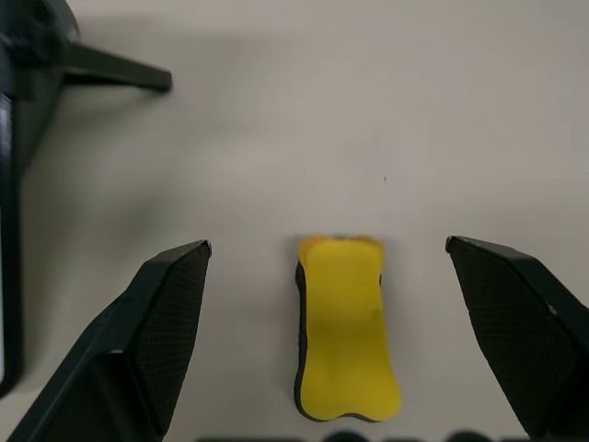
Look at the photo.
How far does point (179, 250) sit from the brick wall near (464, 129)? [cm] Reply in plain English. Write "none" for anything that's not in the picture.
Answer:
none
